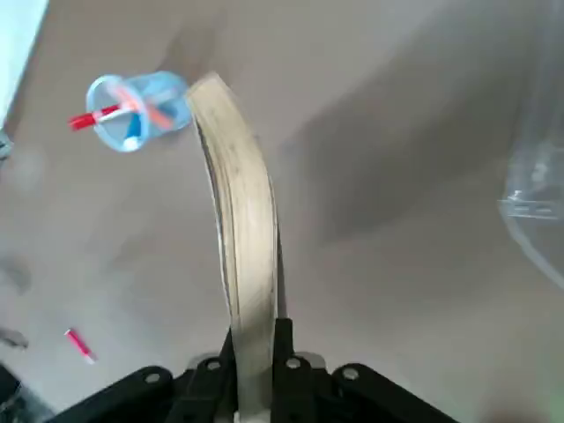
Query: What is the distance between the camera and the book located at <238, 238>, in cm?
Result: 12.1 cm
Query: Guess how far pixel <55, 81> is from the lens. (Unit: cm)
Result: 56.6 cm
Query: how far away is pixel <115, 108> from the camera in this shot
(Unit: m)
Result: 0.427 m
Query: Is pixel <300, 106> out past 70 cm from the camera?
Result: no
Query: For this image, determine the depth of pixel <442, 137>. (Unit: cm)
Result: 37.2 cm
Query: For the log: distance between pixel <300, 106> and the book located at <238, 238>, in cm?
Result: 33.2 cm
